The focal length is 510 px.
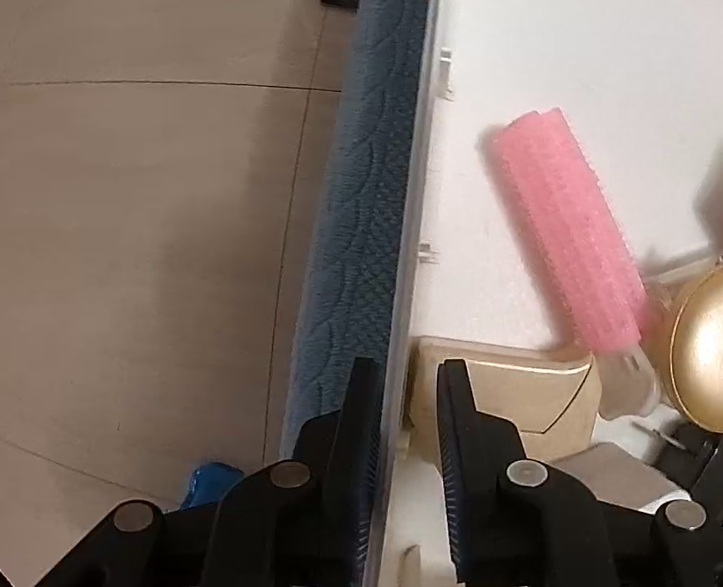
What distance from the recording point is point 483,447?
85 mm

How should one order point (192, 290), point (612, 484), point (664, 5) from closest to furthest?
point (612, 484), point (664, 5), point (192, 290)

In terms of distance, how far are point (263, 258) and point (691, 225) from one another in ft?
2.45

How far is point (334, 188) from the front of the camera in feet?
0.61

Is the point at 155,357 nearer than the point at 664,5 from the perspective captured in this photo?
No

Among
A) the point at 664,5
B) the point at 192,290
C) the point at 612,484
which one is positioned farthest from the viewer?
the point at 192,290

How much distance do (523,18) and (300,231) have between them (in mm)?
700

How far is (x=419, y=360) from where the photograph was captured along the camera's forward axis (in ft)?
0.53

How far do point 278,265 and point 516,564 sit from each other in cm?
80.9

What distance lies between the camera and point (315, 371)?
0.610 feet

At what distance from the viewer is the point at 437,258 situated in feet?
0.58

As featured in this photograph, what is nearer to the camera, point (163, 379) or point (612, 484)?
point (612, 484)

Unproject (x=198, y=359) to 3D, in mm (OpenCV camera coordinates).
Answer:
(-284, 118, 859)

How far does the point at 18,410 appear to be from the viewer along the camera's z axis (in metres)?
0.89

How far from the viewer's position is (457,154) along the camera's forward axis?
17.5cm

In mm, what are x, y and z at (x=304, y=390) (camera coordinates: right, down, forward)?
(-21, 36, 187)

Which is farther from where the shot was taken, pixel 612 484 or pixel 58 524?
pixel 58 524

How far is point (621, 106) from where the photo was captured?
0.17 metres

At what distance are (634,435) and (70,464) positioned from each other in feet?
3.40

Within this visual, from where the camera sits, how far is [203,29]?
877 mm

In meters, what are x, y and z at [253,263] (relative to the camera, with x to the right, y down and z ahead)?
(-0.184, -0.048, 0.856)

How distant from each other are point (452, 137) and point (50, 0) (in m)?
1.24

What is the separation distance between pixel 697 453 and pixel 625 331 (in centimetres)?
6.3
